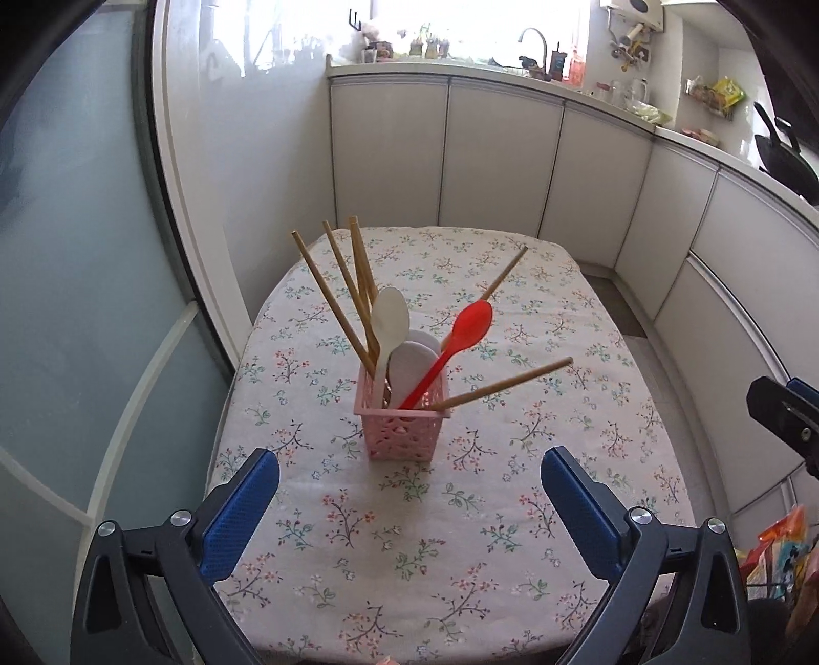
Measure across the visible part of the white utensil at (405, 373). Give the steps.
Real size ≈ 3.2 cm
Endpoints: (389, 361), (417, 383)
Size in pixels = sqrt((417 - 389)^2 + (383 - 361)^2) = 36 px
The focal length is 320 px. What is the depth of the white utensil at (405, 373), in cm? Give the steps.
Depth = focal length * real size / size in pixels = 320 * 3.2 / 36 = 28.4 cm
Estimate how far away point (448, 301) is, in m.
0.52
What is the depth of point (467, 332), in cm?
24.9
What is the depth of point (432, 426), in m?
0.27
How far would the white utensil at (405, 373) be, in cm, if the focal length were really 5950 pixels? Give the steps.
Depth = focal length * real size / size in pixels = 5950 * 3.2 / 36 = 528.9 cm
